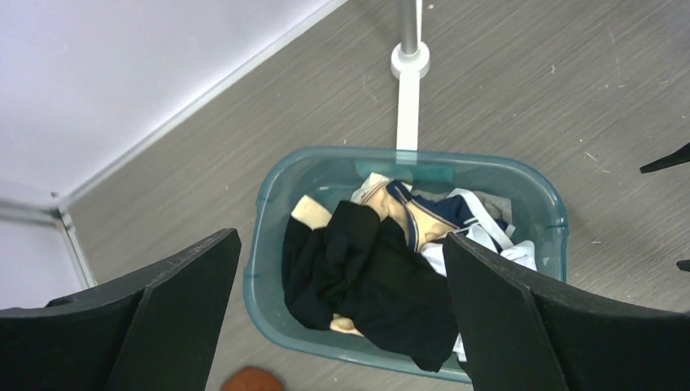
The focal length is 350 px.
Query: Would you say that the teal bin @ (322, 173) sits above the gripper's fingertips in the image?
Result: Yes.
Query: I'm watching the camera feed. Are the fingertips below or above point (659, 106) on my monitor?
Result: Below.
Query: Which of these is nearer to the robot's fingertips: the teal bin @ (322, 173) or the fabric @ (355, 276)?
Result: The fabric.
